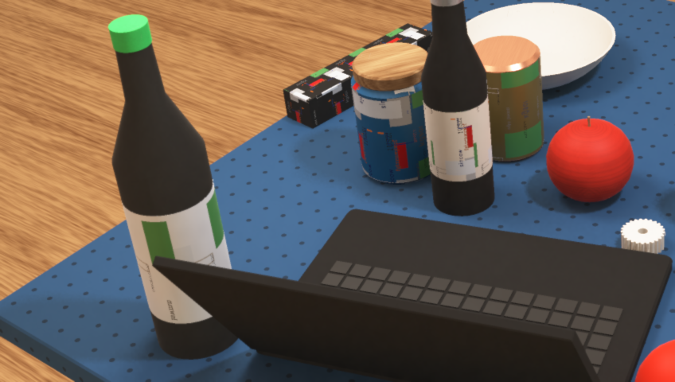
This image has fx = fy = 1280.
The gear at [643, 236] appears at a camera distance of 1.14 m.
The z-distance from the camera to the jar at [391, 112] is 1.23 m.
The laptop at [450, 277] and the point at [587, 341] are 0.15 m apart.
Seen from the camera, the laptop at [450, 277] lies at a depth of 1.13 m.
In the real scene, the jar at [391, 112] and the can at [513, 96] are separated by 0.12 m, point to point.
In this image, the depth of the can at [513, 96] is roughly 1.25 m.
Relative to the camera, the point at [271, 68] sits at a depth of 3.07 m.
